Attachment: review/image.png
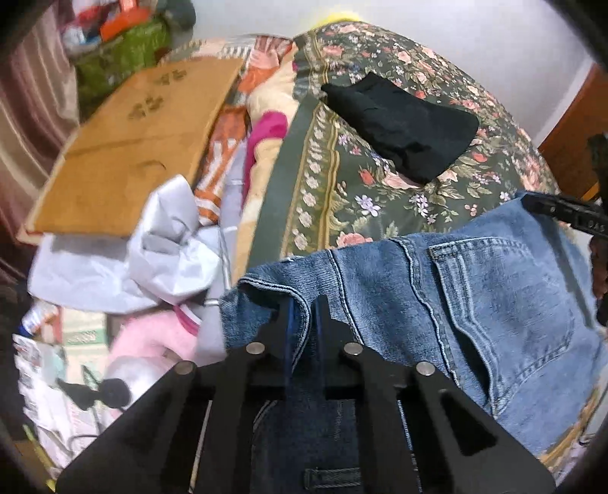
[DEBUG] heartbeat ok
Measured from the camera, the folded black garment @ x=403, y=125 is 29.9 cm away.
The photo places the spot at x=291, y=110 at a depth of 26.2 cm.
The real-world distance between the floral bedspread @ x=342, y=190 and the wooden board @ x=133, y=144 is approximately 32.7 cm.
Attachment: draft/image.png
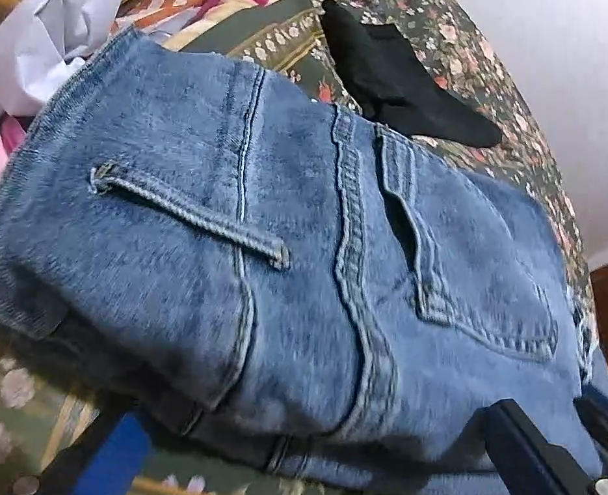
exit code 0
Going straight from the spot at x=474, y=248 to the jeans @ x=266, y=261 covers 12.3 cm.
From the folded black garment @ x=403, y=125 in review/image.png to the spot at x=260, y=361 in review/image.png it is 35.6 cm.
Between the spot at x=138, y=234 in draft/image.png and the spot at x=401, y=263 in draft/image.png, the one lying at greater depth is the spot at x=401, y=263 in draft/image.png.
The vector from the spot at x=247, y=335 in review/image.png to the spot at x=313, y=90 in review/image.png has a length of 39.5 cm.
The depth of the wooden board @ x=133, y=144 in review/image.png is 26.8 cm.
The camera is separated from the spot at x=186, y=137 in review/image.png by 28.5 cm.
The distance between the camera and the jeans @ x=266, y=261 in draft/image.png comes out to 11.0 cm.
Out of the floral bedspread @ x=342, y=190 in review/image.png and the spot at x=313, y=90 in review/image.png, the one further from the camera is the spot at x=313, y=90 in review/image.png.
